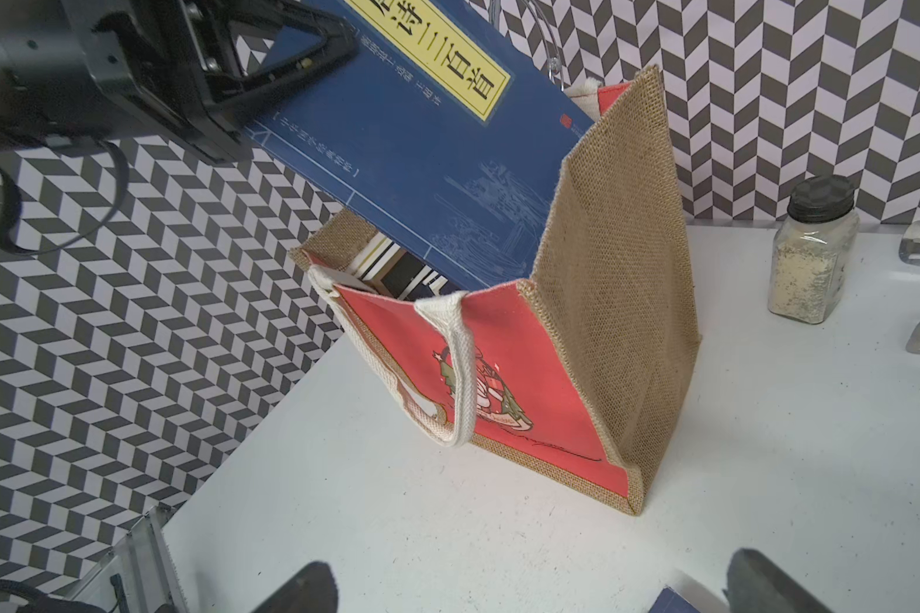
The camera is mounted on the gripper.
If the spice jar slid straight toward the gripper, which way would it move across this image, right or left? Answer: left
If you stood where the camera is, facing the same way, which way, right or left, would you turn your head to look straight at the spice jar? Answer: right
